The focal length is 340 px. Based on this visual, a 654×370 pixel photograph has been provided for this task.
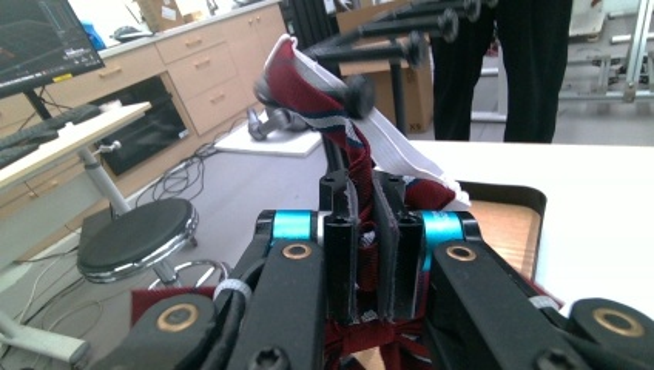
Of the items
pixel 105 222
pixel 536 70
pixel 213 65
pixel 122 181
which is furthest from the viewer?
pixel 213 65

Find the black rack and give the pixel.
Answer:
(386, 47)

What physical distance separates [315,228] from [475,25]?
113.8cm

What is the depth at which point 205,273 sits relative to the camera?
1.293 meters

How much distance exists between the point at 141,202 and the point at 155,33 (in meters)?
1.178

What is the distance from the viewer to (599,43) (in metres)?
2.303

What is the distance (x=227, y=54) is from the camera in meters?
2.751

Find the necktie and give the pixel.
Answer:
(363, 164)

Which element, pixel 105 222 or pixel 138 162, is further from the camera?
pixel 138 162

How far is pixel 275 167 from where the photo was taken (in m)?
2.060

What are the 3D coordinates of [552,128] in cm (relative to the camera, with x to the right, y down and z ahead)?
(73.8, -18.5, 108.7)

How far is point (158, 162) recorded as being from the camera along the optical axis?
94.32 inches

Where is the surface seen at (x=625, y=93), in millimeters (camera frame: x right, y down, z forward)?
(1321, -407, 1472)

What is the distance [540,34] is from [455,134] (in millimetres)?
405

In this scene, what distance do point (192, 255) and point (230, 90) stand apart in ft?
5.721

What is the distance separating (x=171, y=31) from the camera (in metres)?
2.342

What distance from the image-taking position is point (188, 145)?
2574 millimetres

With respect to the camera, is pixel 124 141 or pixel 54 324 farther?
pixel 124 141

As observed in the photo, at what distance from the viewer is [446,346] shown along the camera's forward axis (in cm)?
6.7
